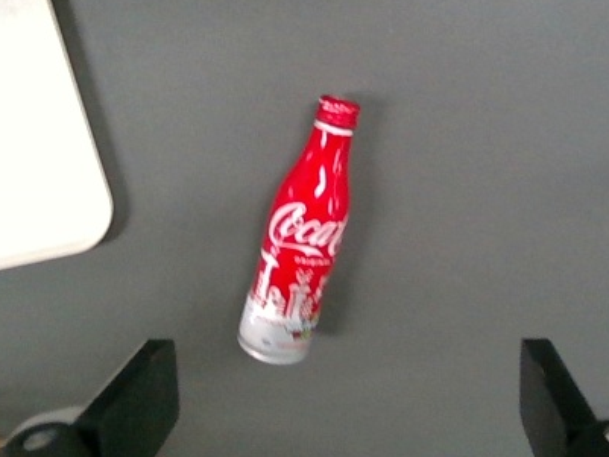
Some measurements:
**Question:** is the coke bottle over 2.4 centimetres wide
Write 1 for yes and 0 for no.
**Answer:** 1

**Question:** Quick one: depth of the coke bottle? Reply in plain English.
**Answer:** About 38.6 centimetres.

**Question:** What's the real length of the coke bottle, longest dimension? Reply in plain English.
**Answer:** I'd put the coke bottle at 19.0 centimetres.

